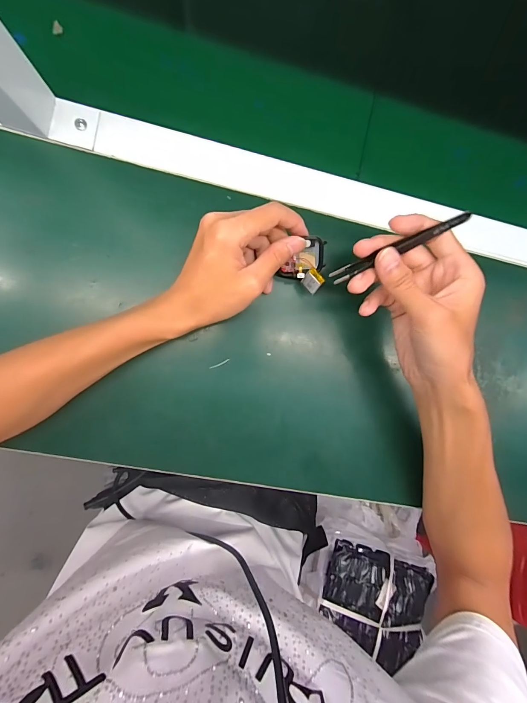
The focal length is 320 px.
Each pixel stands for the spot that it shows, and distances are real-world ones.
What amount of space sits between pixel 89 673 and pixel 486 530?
0.343 m

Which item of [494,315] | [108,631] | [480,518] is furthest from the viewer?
[494,315]

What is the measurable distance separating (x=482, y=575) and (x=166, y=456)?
336 millimetres

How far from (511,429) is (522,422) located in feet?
0.051

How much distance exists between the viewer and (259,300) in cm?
33.2

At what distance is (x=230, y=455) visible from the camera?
1.133ft

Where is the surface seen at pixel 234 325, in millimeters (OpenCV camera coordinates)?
(-31, -27, 334)

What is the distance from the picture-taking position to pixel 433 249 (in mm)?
266

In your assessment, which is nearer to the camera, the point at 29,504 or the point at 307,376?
the point at 307,376

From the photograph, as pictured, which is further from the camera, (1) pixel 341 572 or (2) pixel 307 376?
(1) pixel 341 572

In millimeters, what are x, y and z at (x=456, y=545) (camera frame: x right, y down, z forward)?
(195, 196, 321)

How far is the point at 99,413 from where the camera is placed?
12.27 inches

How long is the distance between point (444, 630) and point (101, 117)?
559 millimetres

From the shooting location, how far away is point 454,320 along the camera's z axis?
246mm

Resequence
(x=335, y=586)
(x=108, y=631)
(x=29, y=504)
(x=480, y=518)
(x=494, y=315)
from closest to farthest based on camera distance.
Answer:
(x=108, y=631)
(x=480, y=518)
(x=494, y=315)
(x=335, y=586)
(x=29, y=504)

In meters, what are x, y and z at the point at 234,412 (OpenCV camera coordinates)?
(-0.031, 0.066, 0.343)

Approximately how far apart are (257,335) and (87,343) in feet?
0.516

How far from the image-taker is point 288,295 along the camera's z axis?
33.5cm

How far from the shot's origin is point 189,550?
1.126 ft

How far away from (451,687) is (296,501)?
10.01 inches

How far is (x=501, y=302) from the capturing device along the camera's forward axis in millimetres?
362

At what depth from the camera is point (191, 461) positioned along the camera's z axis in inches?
13.28

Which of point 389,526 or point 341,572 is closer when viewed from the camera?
point 341,572
